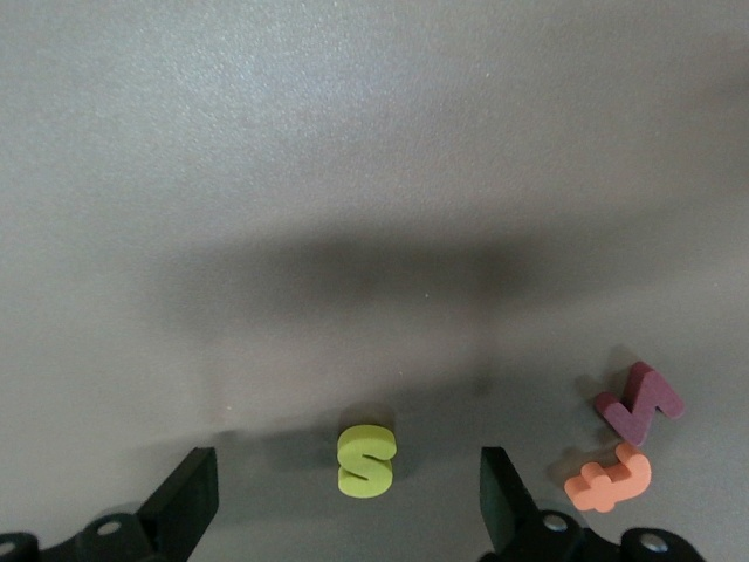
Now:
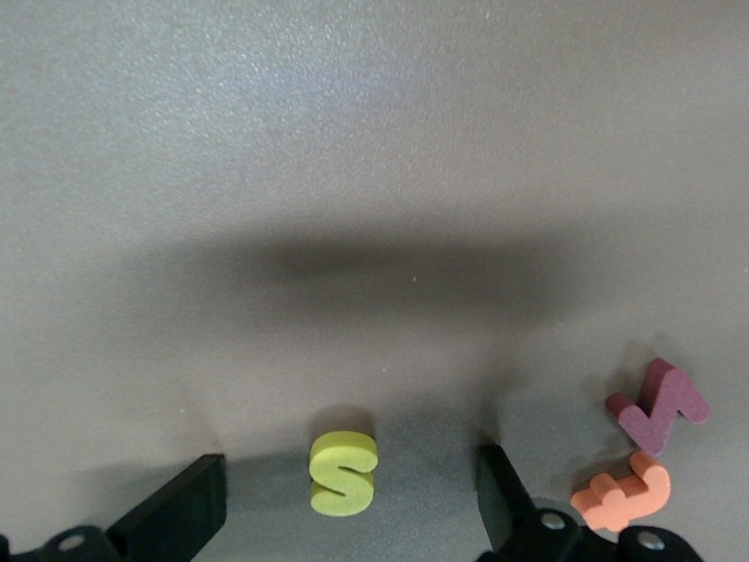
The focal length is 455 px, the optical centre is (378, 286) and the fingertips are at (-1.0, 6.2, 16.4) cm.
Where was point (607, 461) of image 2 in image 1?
[596, 451]
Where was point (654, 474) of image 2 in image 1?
[637, 462]
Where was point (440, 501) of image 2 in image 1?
[449, 486]
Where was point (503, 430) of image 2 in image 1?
[504, 424]
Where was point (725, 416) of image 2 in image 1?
[698, 412]
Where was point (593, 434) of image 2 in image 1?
[583, 428]
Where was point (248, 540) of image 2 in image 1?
[285, 511]
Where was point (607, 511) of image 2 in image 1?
[596, 493]
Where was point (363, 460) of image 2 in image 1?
[384, 449]
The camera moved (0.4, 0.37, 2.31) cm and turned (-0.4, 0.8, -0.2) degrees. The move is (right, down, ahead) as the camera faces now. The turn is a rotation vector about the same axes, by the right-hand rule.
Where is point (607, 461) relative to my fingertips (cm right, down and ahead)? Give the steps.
In image 1: (596, 451)
Lens distortion: small
Corrected for the turn = (596, 451) rotated by (0.4, -0.8, 0.2) degrees = (587, 447)
Shift in x = 587 - 607 = -20 px
Pixels from centre = 587 - 378 = 209 px
Depth = (focal length * move right - pixels from centre * move ahead) / shift = (455 * 0.4 - 209 * 2.31) / (-20) = (182 - 482.79) / (-20) = -300.79 / (-20) = 15.0 cm
Right of the camera = (x - centre x) * depth / focal length = (607 - 378) * 15.0 / 455 = 7.5 cm
Down from the camera = (y - centre y) * depth / focal length = (461 - 286) * 15.0 / 455 = 5.8 cm
From the fingertips = (right, down, depth) - fingertips = (7.5, 5.8, 15.0) - (-1.0, 6.2, 16.4) = (8.5, -0.4, -1.4) cm
If I closed now, would that point be between the fingertips? no
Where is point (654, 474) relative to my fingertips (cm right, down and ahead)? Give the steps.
In image 1: (637, 462)
Lens distortion: small
Corrected for the turn = (637, 462) rotated by (0.4, -0.8, 0.2) degrees = (627, 458)
Shift in x = 627 - 654 = -27 px
Pixels from centre = 627 - 378 = 249 px
Depth = (focal length * move right - pixels from centre * move ahead) / shift = (455 * 0.4 - 249 * 2.31) / (-27) = (182 - 575.19) / (-27) = -393.19 / (-27) = 14.6 cm
Right of the camera: about 9.0 cm
Down from the camera: about 6.1 cm
From the fingertips = (right, down, depth) - fingertips = (9.0, 6.1, 14.6) - (-1.0, 6.2, 16.4) = (10.0, -0.1, -1.8) cm
If I closed now, would that point be between the fingertips? no
